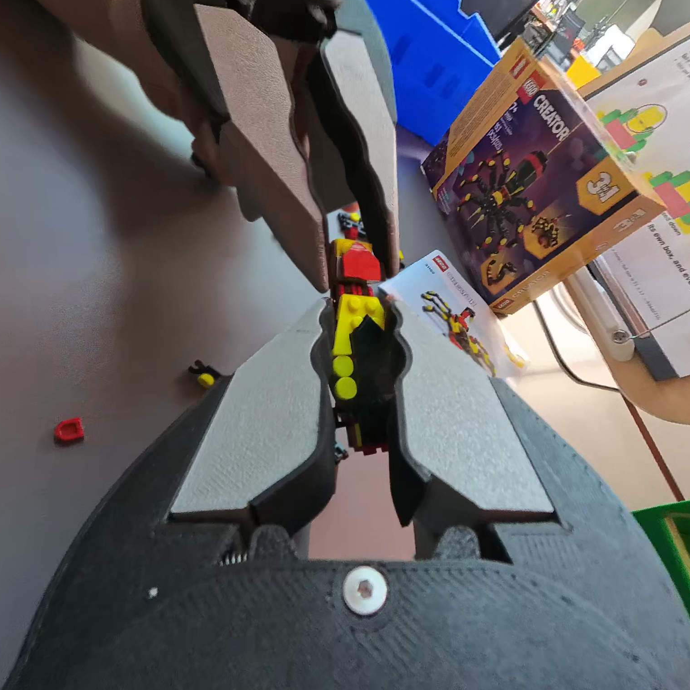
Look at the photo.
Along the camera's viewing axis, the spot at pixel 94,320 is 16.4 centimetres out.
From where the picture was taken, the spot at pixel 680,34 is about 32.2 centimetres away.
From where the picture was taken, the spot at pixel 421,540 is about 18.1 centimetres away.
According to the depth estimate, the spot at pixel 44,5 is 21.7 centimetres from the camera.
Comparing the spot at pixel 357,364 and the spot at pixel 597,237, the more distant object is the spot at pixel 597,237.
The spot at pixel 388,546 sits 17.9 centimetres from the camera.
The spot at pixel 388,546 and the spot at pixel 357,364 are 10.7 centimetres apart.
